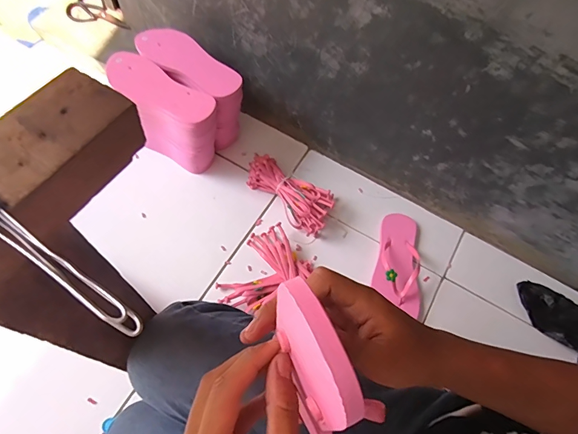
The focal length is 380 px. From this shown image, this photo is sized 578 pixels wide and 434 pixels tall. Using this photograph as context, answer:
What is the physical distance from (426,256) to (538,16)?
46.4 cm

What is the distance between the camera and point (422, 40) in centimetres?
56.5

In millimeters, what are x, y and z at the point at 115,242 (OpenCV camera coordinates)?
(-353, 51, 769)

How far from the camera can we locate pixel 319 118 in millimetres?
819

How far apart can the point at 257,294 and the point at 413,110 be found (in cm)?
44.0

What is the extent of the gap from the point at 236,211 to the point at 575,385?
64.0 cm

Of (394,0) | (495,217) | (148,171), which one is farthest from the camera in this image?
(148,171)

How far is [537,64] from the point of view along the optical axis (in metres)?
0.504

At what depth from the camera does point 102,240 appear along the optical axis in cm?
76.3

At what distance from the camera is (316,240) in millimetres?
802

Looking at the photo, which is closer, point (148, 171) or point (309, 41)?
point (309, 41)

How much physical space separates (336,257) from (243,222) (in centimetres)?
21.3

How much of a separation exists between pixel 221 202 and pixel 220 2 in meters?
0.394

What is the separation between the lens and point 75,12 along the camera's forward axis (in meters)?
0.967

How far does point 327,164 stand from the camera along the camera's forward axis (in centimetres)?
89.1

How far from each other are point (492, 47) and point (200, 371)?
55.2 centimetres

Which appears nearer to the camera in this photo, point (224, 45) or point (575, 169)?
point (575, 169)

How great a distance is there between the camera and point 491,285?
767mm

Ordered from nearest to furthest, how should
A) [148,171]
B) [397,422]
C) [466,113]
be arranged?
[397,422] → [466,113] → [148,171]

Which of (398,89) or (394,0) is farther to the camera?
(398,89)

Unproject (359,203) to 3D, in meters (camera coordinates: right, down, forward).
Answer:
(0.157, -0.029, 0.847)

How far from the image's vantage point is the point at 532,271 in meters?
0.772

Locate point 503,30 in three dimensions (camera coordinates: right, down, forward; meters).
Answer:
(0.281, -0.244, 0.496)
